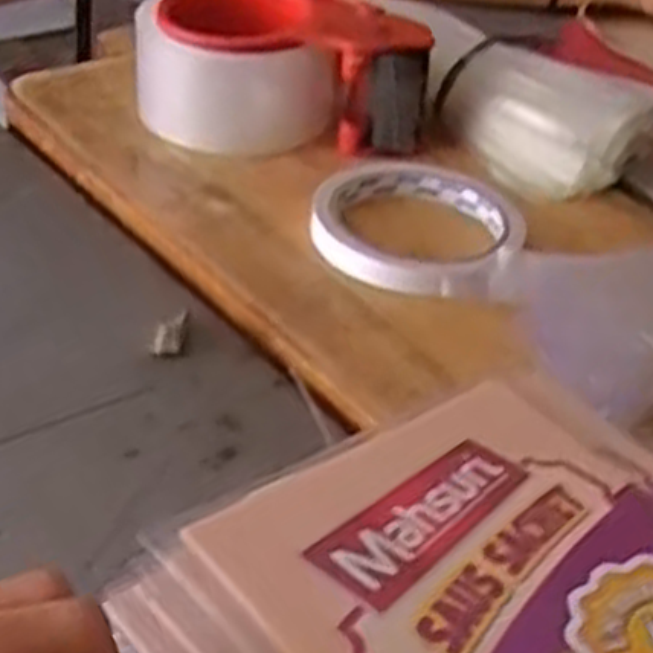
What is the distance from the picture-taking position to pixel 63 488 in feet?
1.339

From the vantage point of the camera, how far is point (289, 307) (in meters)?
0.493

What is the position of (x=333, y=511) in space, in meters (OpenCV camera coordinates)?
(0.002, 0.053, 0.333)

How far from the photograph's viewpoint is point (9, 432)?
1.402 feet

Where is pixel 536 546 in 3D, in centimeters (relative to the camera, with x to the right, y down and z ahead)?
(5.9, 6.2, 33.0)

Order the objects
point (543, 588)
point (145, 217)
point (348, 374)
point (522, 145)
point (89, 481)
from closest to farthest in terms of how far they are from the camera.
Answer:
point (543, 588) → point (89, 481) → point (348, 374) → point (145, 217) → point (522, 145)

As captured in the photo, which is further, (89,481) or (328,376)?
(328,376)

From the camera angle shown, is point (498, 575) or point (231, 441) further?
point (231, 441)

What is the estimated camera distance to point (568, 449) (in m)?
0.364

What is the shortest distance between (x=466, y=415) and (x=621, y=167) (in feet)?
0.896

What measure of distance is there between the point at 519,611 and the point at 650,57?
1.773 ft

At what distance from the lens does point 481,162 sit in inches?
24.47

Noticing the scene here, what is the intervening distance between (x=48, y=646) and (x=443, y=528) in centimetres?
13.1

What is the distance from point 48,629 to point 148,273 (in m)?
0.284

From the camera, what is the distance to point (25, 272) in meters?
0.503

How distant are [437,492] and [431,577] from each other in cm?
3.4

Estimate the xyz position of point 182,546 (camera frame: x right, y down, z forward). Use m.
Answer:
(-0.040, 0.061, 0.321)

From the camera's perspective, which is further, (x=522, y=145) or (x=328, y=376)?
(x=522, y=145)

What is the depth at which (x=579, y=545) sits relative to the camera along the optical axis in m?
0.331

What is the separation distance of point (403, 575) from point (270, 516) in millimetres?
41

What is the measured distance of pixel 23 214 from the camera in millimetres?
540

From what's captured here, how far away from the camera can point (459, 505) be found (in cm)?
34.1

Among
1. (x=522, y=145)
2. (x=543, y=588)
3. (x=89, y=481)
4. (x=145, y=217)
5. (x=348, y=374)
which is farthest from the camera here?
(x=522, y=145)
